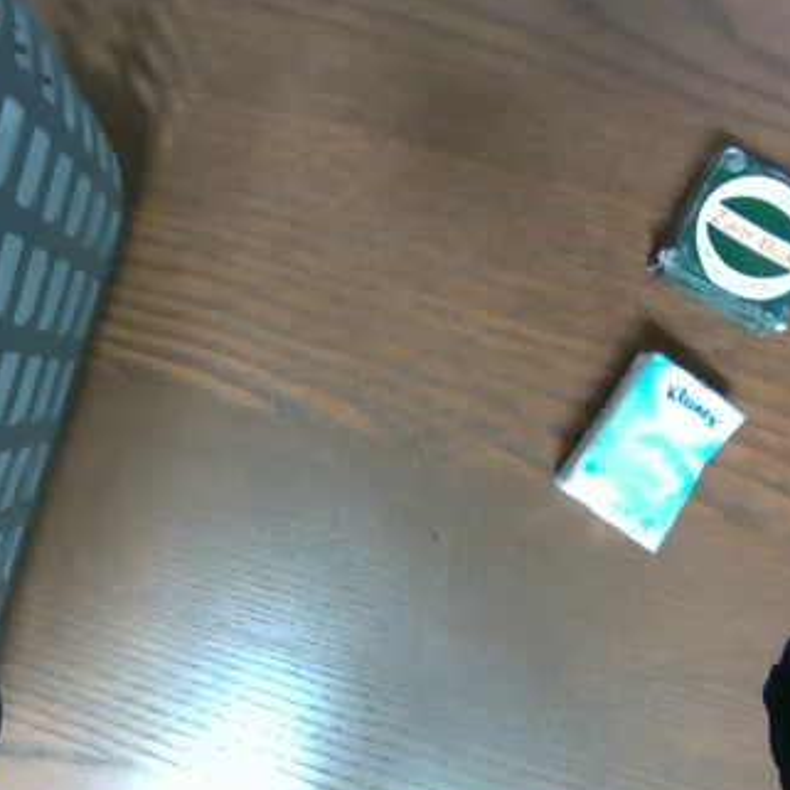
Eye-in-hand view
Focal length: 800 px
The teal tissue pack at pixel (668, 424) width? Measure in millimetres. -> Around 50 millimetres, I'd say.
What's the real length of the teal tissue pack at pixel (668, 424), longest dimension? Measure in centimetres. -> It measures roughly 7.4 centimetres.
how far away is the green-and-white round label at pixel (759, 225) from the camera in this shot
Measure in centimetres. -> It's roughly 35.9 centimetres from the lens.
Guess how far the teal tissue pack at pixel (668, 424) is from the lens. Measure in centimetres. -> Roughly 34.8 centimetres.
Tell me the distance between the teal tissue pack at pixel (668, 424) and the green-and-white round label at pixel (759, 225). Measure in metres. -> Approximately 0.101 metres.
